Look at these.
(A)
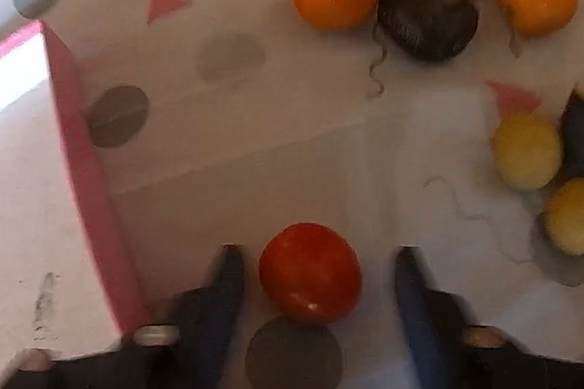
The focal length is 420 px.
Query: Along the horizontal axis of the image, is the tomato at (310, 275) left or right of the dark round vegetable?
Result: left
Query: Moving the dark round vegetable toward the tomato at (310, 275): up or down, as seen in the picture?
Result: down
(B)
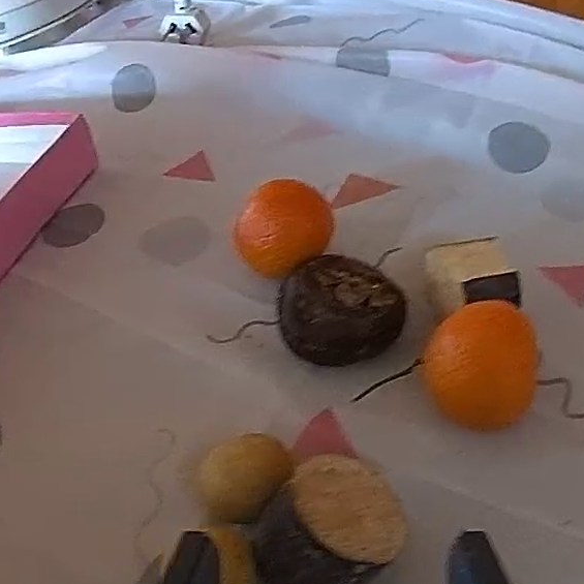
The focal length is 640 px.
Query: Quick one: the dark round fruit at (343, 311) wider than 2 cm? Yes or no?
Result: yes
